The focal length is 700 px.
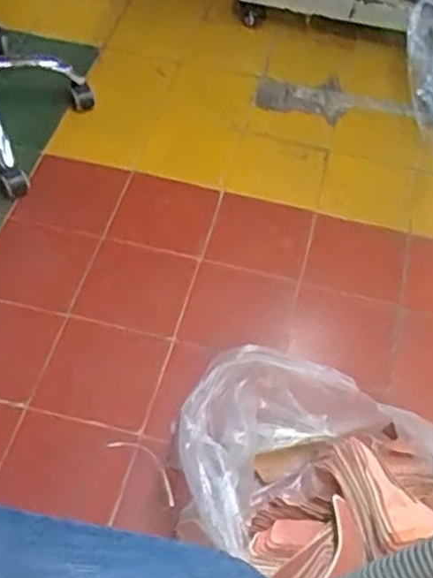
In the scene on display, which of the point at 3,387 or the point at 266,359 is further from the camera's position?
the point at 3,387

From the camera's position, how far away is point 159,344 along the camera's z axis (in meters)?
1.240

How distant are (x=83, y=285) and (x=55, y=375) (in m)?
0.195

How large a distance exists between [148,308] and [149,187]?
295 mm

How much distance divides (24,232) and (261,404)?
591 mm

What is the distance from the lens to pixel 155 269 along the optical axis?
1.335 metres

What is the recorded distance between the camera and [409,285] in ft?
4.322

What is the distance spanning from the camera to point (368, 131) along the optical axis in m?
1.593

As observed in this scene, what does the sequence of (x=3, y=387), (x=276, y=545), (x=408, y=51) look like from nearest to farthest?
(x=276, y=545) < (x=3, y=387) < (x=408, y=51)

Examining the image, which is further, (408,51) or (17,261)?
(408,51)

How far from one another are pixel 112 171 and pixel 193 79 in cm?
29.1

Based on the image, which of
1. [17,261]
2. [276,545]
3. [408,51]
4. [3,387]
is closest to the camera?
[276,545]

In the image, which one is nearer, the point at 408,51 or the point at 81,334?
the point at 81,334

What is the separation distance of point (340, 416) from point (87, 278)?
1.760 ft

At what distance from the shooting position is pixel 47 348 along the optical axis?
1218 millimetres

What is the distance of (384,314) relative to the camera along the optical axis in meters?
1.304

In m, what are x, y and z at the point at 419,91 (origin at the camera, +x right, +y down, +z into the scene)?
(0.425, -0.410, 1.526)

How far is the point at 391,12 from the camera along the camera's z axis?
1.589 m

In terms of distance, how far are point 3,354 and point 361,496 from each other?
2.160ft

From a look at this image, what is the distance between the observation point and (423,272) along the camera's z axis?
1.309 metres

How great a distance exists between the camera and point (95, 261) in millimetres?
1330

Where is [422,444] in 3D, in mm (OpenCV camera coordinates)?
(289, 217, 966)

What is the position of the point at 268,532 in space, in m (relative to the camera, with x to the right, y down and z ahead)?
(0.067, 0.316, 0.886)
